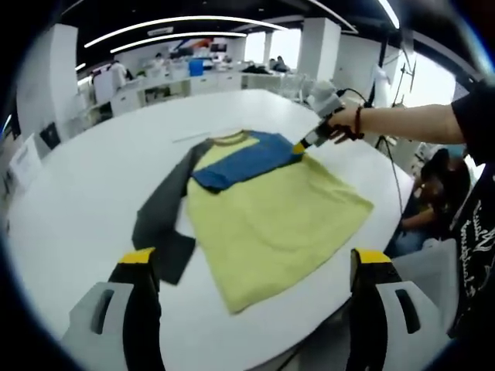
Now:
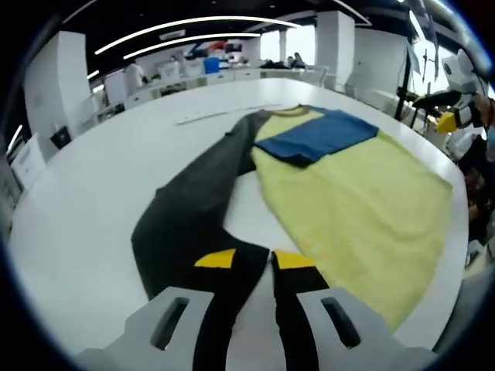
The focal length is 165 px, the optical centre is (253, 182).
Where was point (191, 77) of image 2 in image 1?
[175, 79]
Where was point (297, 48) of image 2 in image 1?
[281, 51]
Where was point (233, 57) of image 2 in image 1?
[217, 57]
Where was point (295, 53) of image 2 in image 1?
[278, 57]
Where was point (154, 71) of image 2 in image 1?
[139, 67]
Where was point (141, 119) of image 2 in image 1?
[138, 130]
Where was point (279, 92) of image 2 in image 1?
[252, 110]
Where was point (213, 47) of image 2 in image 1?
[199, 45]
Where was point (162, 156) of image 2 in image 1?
[167, 168]
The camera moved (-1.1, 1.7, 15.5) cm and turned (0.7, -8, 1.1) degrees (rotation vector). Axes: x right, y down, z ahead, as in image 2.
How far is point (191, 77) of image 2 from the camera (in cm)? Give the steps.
Match in image 1: (175, 79)
Lens distortion: too large to triangulate
Depth ≈ 170.0 cm
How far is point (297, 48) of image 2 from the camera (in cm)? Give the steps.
Match in image 1: (281, 51)
Lens distortion: too large to triangulate
Depth ≈ 407.8 cm
